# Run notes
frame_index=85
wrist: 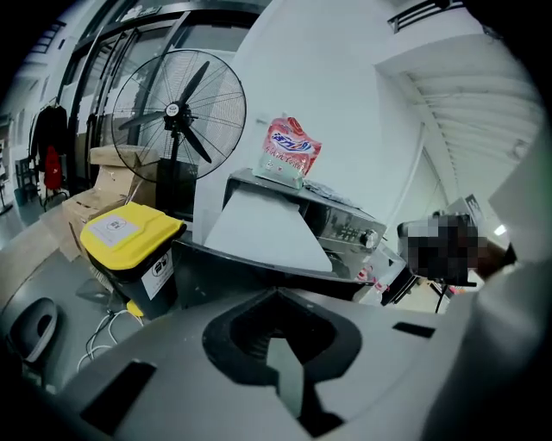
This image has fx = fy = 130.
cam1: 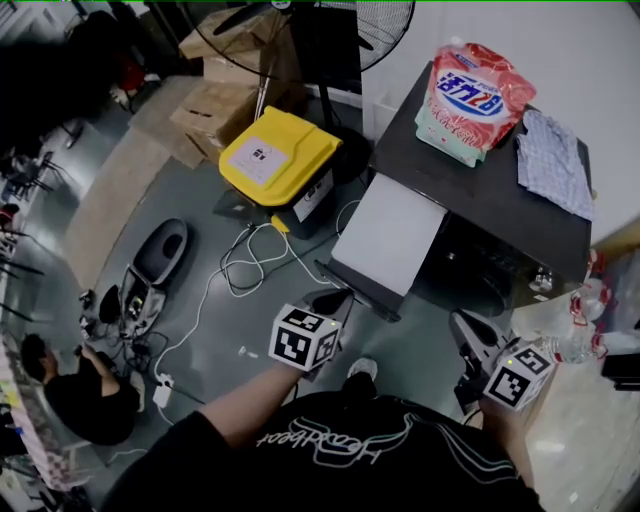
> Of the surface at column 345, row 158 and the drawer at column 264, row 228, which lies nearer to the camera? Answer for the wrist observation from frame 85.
the drawer at column 264, row 228
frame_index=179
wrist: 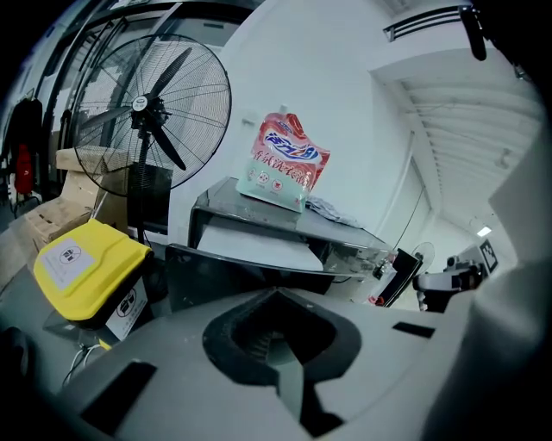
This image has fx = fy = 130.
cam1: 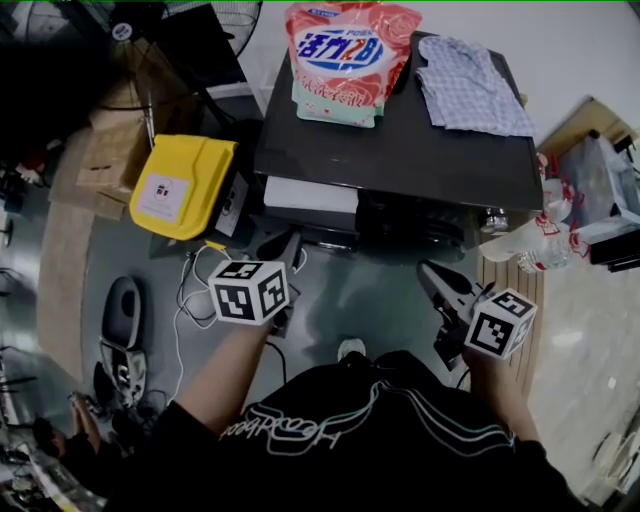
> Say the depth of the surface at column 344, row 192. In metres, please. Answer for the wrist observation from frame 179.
approx. 1.083 m
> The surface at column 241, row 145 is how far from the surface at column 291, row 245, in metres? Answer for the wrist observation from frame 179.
approx. 0.812 m
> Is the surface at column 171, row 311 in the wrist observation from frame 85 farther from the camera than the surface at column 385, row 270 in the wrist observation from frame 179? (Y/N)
Y
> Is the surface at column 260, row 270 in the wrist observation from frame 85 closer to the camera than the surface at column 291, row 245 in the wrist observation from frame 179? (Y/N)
Y
